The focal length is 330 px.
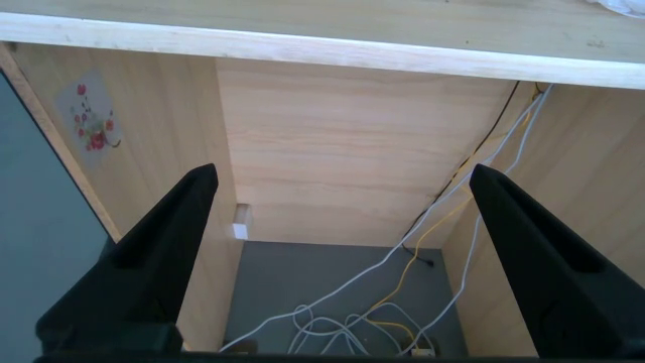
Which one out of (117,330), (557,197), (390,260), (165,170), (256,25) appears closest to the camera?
(117,330)

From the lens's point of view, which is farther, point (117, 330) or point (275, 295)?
point (275, 295)

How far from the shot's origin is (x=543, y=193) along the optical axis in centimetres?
73.6

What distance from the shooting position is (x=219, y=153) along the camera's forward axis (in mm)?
773

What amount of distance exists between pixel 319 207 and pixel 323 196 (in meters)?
0.055

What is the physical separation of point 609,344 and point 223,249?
0.907 m

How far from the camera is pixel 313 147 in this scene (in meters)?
0.870

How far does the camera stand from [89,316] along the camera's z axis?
0.071 metres

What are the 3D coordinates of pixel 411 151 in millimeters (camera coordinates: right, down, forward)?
(245, -109, 886)

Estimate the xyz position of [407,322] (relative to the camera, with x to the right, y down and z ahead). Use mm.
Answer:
(277, 404, 1053)

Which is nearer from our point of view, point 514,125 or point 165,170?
point 165,170

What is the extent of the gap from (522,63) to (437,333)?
99.0 cm

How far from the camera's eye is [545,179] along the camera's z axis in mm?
730

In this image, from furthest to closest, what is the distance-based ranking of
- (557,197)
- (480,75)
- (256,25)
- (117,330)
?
1. (557,197)
2. (480,75)
3. (256,25)
4. (117,330)

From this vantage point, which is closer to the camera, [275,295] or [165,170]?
[165,170]

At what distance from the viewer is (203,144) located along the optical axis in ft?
2.171

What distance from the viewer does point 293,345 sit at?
0.992 metres

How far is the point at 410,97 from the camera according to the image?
0.767m

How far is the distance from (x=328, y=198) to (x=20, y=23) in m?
0.833

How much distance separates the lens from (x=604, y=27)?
0.876 feet

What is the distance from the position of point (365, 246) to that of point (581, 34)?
97.6 centimetres

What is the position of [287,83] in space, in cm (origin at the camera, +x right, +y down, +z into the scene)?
(-6.9, -24.0, 73.2)

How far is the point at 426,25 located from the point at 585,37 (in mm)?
127
